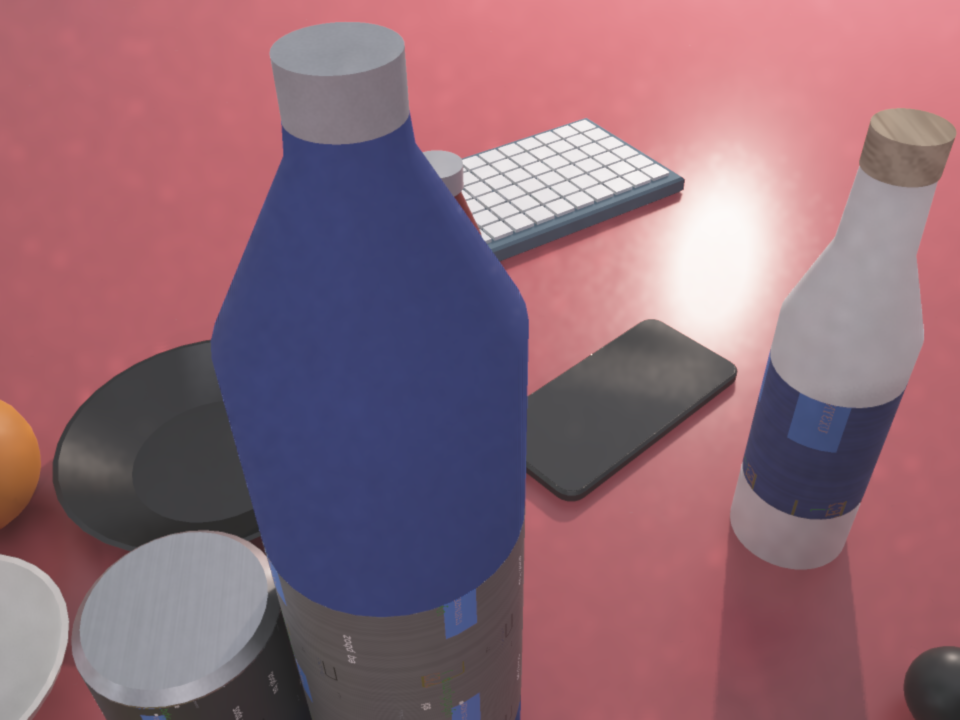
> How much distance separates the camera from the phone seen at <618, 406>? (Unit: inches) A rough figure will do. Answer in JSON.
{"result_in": 22}
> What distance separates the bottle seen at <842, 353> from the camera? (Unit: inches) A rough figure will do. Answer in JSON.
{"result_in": 15}
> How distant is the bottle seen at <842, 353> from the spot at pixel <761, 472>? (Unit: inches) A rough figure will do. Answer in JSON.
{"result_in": 3}
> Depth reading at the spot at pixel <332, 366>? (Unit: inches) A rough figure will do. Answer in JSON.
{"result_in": 9}
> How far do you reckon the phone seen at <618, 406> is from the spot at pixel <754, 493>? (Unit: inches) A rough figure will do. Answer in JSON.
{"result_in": 4}
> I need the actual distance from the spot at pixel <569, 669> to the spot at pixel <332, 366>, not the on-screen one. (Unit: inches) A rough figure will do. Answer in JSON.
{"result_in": 10}
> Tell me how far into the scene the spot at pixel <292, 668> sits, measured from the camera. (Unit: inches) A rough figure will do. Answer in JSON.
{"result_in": 14}
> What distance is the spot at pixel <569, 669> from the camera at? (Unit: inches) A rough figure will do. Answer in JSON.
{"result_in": 17}
